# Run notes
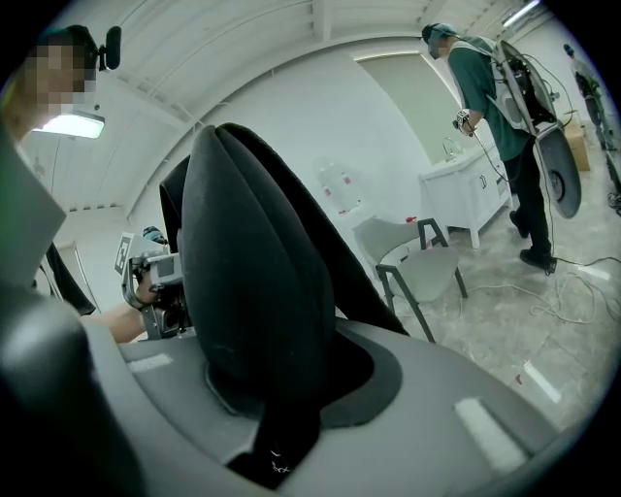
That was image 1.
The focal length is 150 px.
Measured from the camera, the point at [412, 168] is 134 centimetres away.
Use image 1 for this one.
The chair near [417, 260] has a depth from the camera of 87 centimetres.
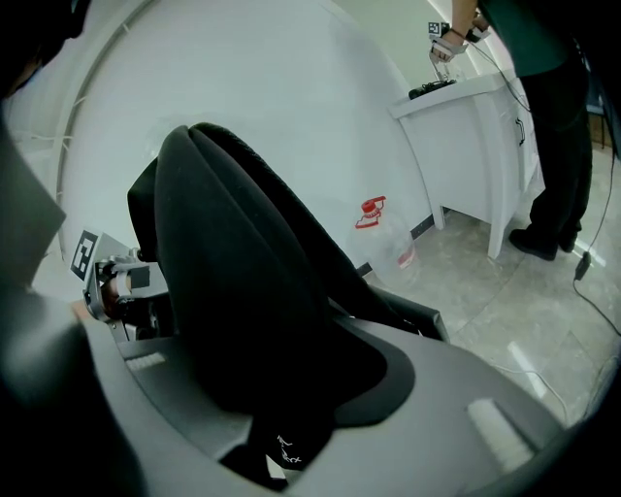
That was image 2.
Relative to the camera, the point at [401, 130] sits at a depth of 60 centimetres.
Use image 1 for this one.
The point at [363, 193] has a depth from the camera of 142 centimetres.
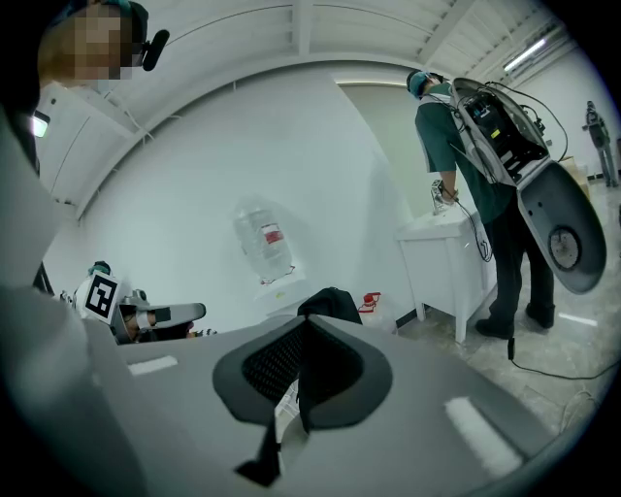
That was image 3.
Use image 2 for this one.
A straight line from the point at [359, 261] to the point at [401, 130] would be 83 centimetres long.
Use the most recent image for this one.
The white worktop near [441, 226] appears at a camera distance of 67 centimetres.
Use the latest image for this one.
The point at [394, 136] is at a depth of 127 centimetres.
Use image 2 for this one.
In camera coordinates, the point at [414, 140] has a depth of 58 centimetres.
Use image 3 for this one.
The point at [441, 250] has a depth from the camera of 72 centimetres.
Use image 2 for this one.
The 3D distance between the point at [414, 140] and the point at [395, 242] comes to 57 centimetres.
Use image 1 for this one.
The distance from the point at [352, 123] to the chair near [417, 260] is 148 centimetres.
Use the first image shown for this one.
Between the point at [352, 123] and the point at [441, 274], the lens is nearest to the point at [441, 274].
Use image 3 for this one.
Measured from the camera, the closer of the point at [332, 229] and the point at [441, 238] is the point at [441, 238].
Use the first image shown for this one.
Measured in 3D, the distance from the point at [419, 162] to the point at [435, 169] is 21 centimetres.
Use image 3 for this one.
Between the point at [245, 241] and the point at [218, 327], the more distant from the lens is the point at [218, 327].
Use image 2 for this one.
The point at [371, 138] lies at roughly 62 centimetres from the camera.
